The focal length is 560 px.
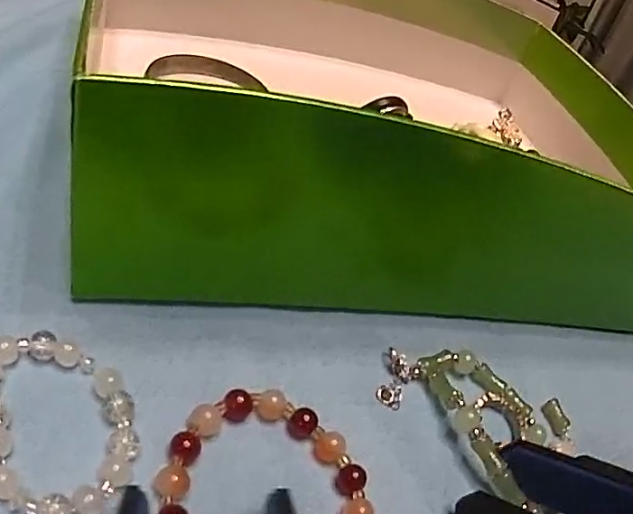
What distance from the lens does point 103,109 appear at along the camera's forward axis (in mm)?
110

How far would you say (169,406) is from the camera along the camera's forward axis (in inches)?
5.43

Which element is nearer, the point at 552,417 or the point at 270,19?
the point at 552,417

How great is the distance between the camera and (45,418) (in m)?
0.122

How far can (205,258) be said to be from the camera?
0.496 feet

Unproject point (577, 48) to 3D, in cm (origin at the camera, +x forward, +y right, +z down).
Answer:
(245.2, 134.5, -108.9)

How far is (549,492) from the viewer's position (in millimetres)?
145

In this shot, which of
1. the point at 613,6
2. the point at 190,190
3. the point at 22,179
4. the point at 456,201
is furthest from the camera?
the point at 613,6

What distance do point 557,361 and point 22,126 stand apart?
236 mm

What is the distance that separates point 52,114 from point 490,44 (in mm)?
279

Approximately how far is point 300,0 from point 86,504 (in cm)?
28.5

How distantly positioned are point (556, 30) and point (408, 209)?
2713mm

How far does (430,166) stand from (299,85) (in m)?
0.168

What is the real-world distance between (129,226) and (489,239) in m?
0.108

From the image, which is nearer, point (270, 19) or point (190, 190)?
point (190, 190)

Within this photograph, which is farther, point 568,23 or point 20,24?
point 568,23

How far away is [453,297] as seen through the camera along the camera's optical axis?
0.624 ft

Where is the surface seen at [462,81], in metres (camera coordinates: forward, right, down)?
(0.365, 0.104, -0.123)

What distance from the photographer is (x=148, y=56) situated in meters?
0.270

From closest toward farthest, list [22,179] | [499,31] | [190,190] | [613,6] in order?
[190,190]
[22,179]
[499,31]
[613,6]

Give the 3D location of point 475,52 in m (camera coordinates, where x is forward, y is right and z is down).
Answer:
(0.350, 0.111, -0.140)

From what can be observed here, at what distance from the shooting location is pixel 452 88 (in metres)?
0.367

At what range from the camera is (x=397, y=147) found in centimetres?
13.7
